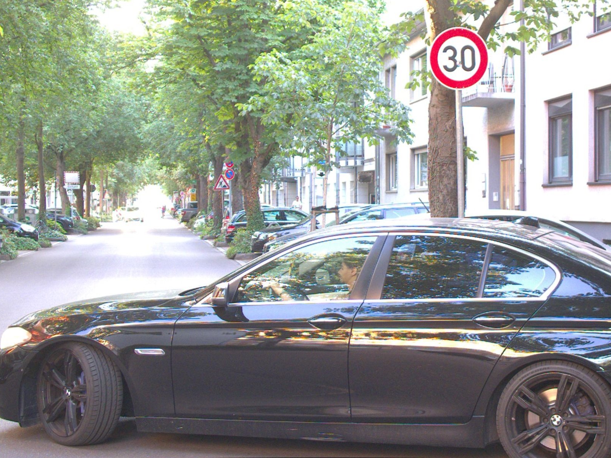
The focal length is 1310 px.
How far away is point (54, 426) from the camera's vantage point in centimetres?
833

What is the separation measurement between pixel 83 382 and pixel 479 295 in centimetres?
275

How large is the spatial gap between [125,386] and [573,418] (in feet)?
8.84

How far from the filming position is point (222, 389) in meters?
7.79

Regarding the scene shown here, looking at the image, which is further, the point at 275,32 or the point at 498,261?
the point at 275,32

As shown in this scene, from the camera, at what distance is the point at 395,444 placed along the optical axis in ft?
24.6

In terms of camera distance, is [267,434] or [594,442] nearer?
[594,442]

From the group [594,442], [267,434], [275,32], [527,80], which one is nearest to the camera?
[594,442]

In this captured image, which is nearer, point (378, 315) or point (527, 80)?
point (378, 315)

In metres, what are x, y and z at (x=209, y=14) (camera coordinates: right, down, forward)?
(-2.82, -6.27, 38.46)

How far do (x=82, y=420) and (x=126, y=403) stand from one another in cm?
33

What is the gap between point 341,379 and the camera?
759 cm

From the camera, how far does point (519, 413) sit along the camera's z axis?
7.25 metres

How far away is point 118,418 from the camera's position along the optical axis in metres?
7.99

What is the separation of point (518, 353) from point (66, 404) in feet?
9.61

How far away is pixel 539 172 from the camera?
3121cm

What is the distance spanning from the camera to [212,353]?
785 centimetres

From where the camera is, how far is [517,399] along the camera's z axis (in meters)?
7.32

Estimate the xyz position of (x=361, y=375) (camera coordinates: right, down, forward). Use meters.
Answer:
(0.32, 0.84, 7.56)

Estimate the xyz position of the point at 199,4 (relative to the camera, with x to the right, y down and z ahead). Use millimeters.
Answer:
(-3244, -6843, 40077)

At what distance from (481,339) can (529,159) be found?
2528cm

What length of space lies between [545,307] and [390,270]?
971 mm

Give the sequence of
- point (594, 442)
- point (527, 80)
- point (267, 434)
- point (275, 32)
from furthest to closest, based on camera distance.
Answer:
point (275, 32) > point (527, 80) > point (267, 434) > point (594, 442)
